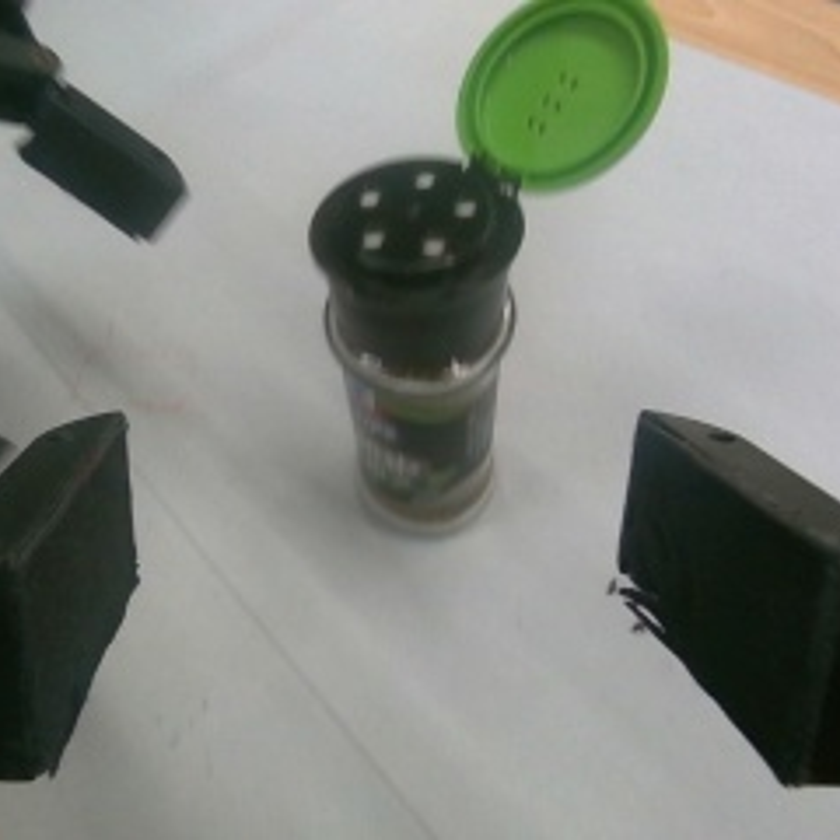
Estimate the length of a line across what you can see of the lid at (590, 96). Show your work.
Real size ≈ 4.1 cm
Edge pixels: (460, 96), (663, 96)
Size in the image = 663 - 460 = 203 px
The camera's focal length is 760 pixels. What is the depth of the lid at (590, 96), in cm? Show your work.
Distance from the camera = focal length × real size / size in the image = 760 × 4.1 / 203 = 15.3 cm
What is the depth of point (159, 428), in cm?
25.6
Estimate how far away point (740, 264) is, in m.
0.26
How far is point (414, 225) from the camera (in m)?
0.14
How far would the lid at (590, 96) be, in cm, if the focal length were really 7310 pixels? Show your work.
Distance from the camera = focal length × real size / size in the image = 7310 × 4.1 / 203 = 147.6 cm
